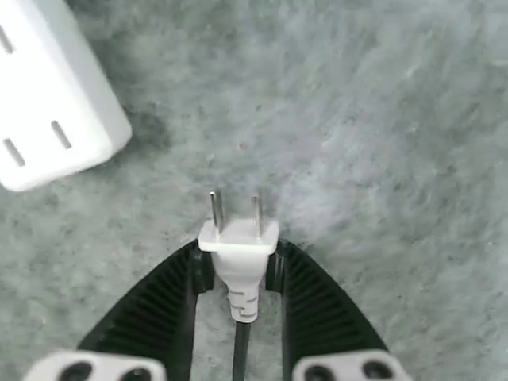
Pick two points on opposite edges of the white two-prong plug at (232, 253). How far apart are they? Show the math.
Physical size ≈ 2.2 cm
Opposite edges: (198, 244), (266, 262)
Apparent size = √((266 − 198)² + (262 − 244)²) = 70 px
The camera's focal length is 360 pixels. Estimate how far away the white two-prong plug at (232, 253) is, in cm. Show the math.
Distance from the camera = focal length × physical size ÷ apparent size = 360 × 2.2 ÷ 70 = 11.3 cm
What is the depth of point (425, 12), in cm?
9.1
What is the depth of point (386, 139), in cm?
10.6
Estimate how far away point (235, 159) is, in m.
0.105
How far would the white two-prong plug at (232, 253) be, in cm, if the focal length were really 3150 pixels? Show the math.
Distance from the camera = focal length × physical size ÷ apparent size = 3150 × 2.2 ÷ 70 = 99.0 cm
